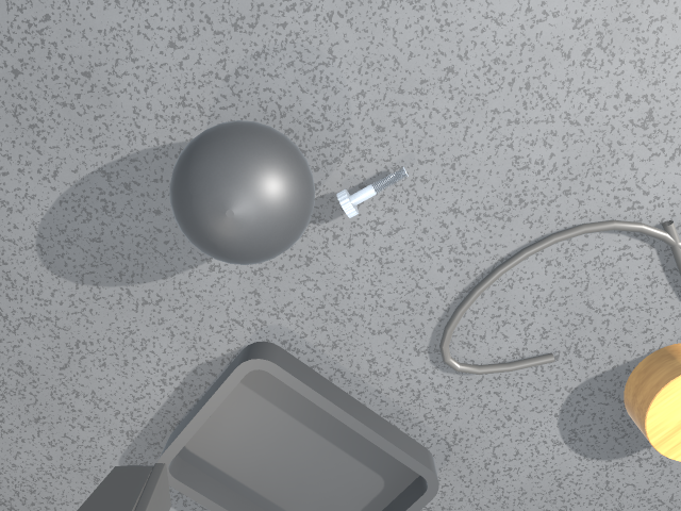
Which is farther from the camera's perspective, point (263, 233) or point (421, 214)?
point (421, 214)

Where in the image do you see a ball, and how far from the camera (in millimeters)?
(242,193), 232 millimeters

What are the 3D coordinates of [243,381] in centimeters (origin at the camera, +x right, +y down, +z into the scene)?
(-5.7, 7.4, 33.5)

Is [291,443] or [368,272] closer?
[368,272]

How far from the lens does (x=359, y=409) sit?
1.099 ft

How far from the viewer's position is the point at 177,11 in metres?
0.268

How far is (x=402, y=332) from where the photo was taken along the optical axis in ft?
1.069

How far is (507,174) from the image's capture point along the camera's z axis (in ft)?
0.961

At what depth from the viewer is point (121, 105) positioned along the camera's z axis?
11.16 inches

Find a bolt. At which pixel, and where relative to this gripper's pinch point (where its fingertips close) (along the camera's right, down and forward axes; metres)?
(367,192), offset (-0.003, -0.072, 0.190)

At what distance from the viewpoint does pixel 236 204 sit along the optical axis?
0.232 meters

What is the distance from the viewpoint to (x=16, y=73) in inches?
10.98

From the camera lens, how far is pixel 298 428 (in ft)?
1.136

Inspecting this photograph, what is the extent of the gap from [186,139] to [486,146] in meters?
0.152

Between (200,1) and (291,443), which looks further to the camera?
(291,443)

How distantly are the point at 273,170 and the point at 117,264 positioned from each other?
129 millimetres

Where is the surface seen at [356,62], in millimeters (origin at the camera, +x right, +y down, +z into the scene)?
(8, -93, 275)

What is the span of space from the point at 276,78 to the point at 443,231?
0.117m

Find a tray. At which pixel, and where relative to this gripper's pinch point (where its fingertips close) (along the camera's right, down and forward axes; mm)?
[293, 445], offset (-45, 77, 254)
